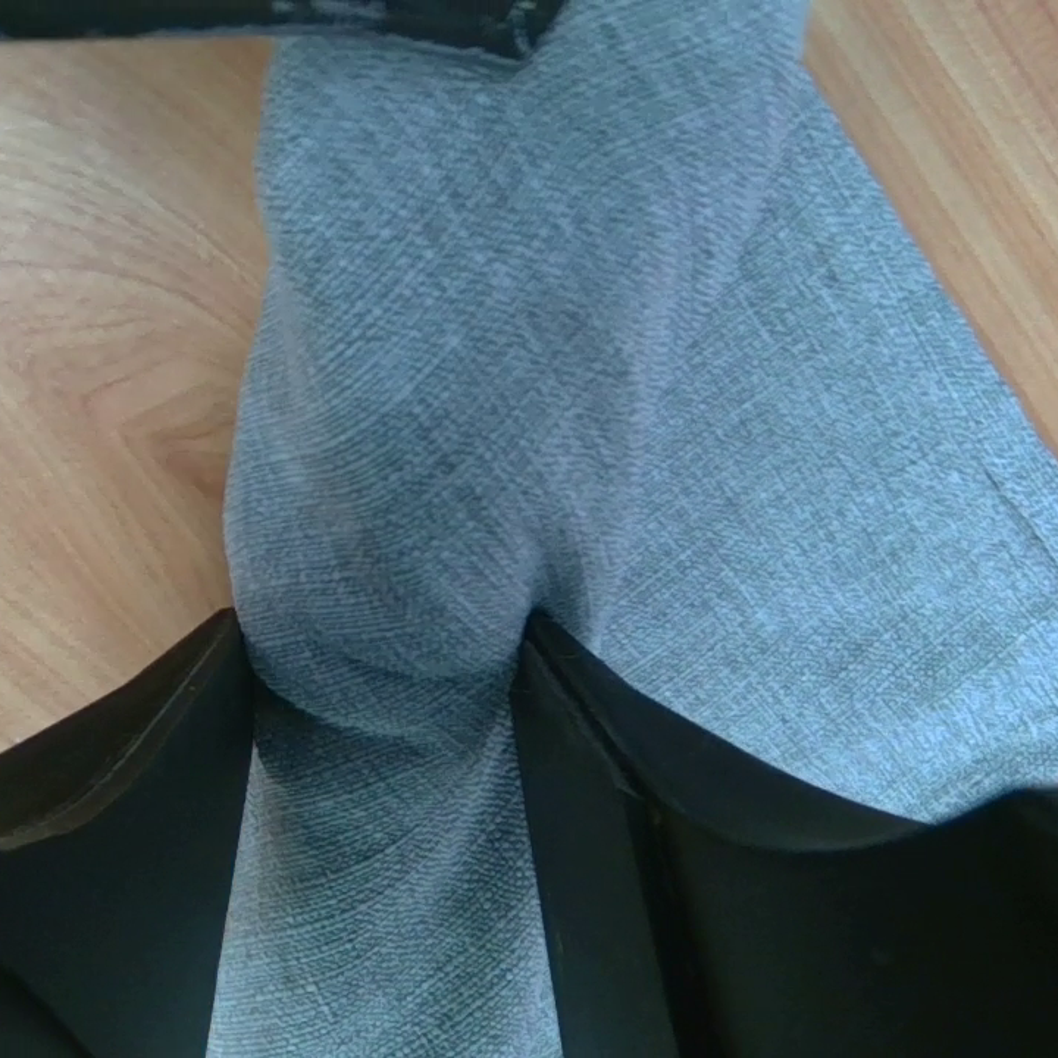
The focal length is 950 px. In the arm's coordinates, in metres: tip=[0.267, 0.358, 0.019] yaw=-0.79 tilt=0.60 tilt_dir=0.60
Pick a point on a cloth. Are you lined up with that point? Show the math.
Cloth: at (626, 409)
Spot straight below the gripper: (385, 634)
Gap right in the image ≈ 0.032 m
Gap up in the image ≈ 0.037 m
Image right, in the arm's axes = (cos(yaw), sin(yaw)) = (cos(-0.79), sin(-0.79)) = (0.704, -0.710)
Image up, in the arm's axes = (-sin(yaw), cos(yaw)) = (0.710, 0.704)
Move = gap right · image right + gap up · image up = 0.032 · (0.704, -0.710) + 0.037 · (0.710, 0.704) = (0.049, 0.003) m
Target = tip + move = (0.267, 0.358) + (0.049, 0.003) = (0.316, 0.361) m
Distance to move = √(0.049² + 0.003²) = 0.049 m
Lined up (within 0.02 m)? 0.049 ≥ 0.02, so no
